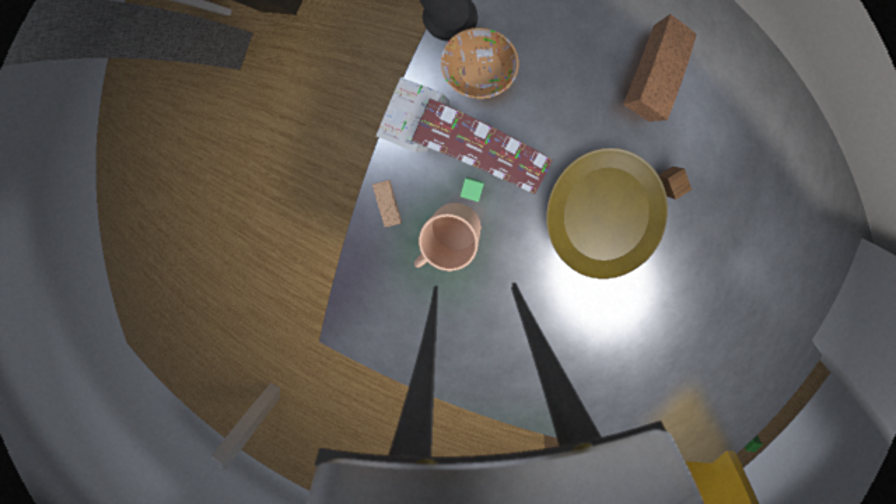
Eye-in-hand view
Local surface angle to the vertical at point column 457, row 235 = 90 degrees
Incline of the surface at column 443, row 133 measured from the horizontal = 23 degrees
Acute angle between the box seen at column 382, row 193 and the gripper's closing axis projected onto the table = 78 degrees
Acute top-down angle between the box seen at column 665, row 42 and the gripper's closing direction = 65 degrees
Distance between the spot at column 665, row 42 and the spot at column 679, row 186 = 239 mm
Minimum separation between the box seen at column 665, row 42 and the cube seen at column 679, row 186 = 91 mm
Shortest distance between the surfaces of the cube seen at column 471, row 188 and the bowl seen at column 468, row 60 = 126 mm
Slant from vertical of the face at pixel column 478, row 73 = 90 degrees
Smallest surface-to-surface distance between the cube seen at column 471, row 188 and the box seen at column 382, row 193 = 117 mm
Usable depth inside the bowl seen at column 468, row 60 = 39 mm
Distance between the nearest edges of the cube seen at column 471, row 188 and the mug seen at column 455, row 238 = 17 mm
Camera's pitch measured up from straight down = 22 degrees
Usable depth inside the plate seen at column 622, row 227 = 14 mm
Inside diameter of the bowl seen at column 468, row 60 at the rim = 110 mm
